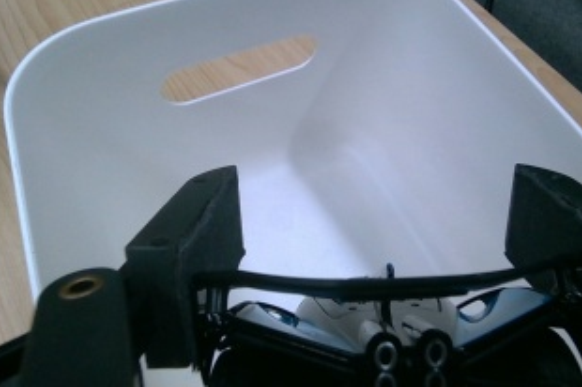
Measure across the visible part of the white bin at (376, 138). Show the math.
True size ≈ 19.3 cm
Edges: (8, 134), (562, 110)
Size in the image = √((562 − 8)² + (134 − 110)²) = 555 px
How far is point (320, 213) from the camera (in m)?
0.283
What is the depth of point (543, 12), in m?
1.510
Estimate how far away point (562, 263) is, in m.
0.075
